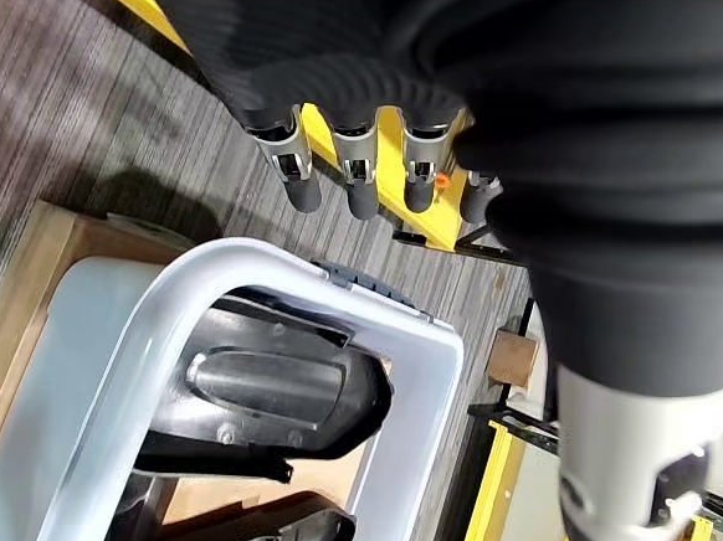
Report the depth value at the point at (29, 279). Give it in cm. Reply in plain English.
The point at (29, 279) has a depth from the camera of 46.2 centimetres.
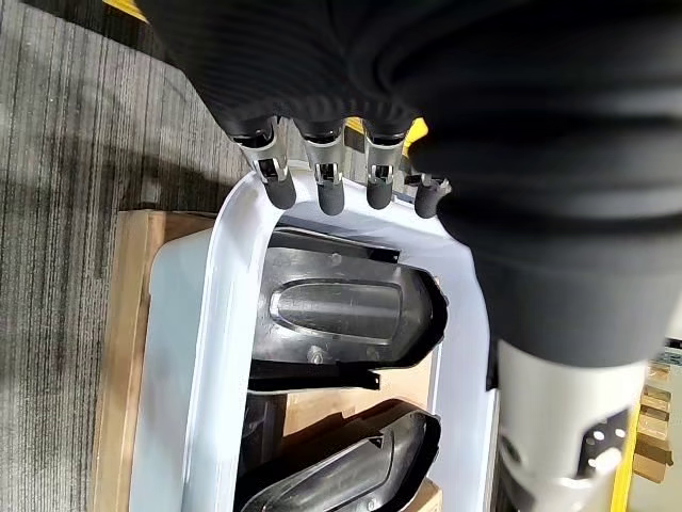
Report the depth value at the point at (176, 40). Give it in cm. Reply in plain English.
The point at (176, 40) has a depth from the camera of 6.9 centimetres.
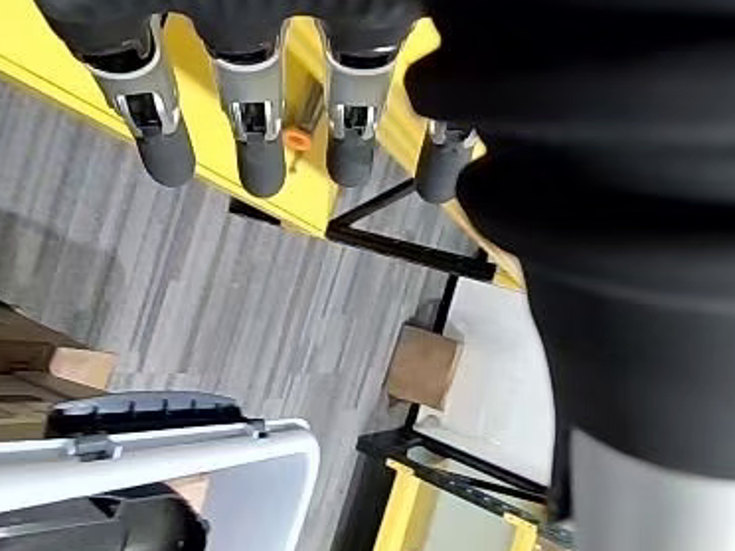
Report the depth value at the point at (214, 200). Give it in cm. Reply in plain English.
The point at (214, 200) has a depth from the camera of 101.2 centimetres.
